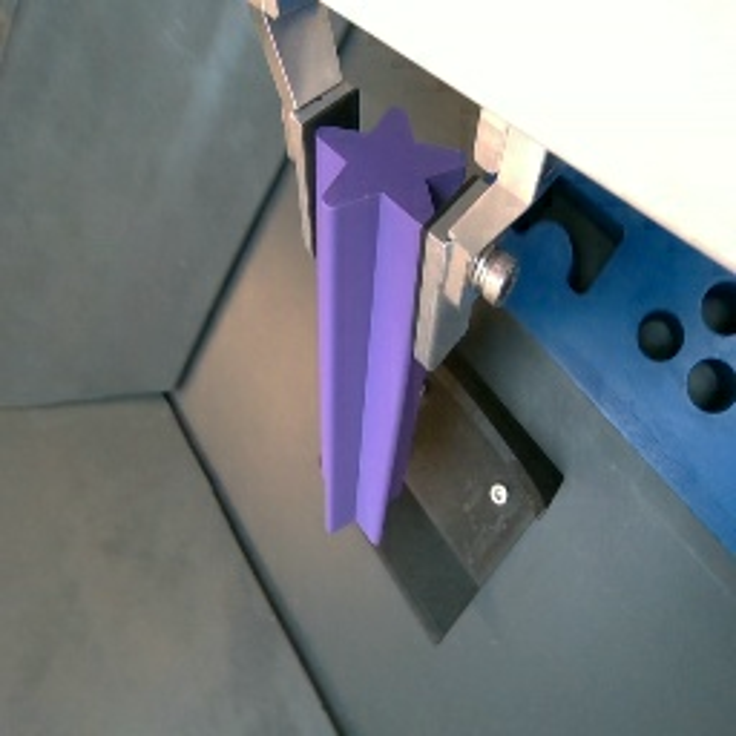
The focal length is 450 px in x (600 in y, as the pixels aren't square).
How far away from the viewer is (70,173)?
1.210 feet

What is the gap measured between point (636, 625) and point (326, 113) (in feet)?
0.870

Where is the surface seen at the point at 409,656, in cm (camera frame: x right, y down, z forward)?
(3.6, 15.7, 32.3)

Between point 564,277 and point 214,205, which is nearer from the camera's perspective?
point 564,277

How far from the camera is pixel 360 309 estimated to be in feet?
0.461

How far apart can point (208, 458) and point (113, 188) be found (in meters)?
0.198

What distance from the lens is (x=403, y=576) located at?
0.289 meters

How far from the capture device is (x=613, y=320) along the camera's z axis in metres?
0.218

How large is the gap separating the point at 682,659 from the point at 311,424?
10.38 inches

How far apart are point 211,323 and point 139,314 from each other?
65 millimetres

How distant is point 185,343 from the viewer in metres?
0.430

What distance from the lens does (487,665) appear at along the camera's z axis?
0.968ft

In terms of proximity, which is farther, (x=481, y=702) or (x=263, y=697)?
(x=263, y=697)

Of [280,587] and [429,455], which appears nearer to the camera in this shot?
[429,455]

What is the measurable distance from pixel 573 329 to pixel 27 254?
43.4cm

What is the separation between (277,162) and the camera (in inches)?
14.87

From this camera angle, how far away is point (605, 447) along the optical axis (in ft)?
0.862

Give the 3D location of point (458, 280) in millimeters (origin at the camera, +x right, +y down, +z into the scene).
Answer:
(24, -16, 110)

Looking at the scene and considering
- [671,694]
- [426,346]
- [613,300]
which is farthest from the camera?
[671,694]

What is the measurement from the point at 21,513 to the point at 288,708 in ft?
0.893

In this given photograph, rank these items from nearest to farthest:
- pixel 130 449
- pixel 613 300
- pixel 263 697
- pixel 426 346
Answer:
pixel 426 346 < pixel 613 300 < pixel 263 697 < pixel 130 449

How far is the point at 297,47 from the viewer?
0.413 feet

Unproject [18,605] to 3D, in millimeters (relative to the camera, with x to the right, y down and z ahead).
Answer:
(-281, 147, 367)
